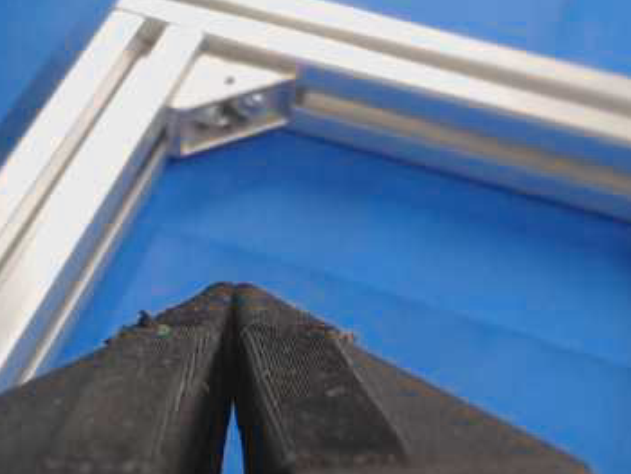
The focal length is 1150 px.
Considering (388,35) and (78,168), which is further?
(388,35)

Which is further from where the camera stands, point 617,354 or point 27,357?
point 617,354

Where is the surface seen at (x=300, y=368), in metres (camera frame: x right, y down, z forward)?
(-0.001, 0.013, 0.109)

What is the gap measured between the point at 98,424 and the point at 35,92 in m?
0.277

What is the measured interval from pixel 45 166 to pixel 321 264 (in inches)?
3.11

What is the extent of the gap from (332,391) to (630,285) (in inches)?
9.46

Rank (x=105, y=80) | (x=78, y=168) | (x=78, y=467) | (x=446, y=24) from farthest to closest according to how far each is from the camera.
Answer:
(x=446, y=24) > (x=105, y=80) > (x=78, y=168) > (x=78, y=467)

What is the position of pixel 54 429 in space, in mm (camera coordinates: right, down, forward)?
(-20, 15, 88)

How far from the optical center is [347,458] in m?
0.082

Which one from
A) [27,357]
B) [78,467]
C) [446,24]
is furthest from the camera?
[446,24]

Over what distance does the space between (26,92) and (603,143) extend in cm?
17.2

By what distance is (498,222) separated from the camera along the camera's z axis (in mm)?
336

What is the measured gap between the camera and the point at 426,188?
1.123 ft

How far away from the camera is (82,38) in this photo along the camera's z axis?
1.223ft

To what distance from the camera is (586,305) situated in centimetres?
31.8

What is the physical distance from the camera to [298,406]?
0.097 meters

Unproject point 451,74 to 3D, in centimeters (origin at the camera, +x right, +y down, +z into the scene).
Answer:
(3.9, -4.7, 34.1)

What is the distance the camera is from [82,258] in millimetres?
281

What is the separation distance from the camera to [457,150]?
34.1 centimetres

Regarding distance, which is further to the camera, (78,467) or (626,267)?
(626,267)

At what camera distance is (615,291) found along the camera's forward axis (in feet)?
1.058

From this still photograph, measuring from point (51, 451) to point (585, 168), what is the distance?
0.278m

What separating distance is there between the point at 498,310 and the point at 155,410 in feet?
0.743
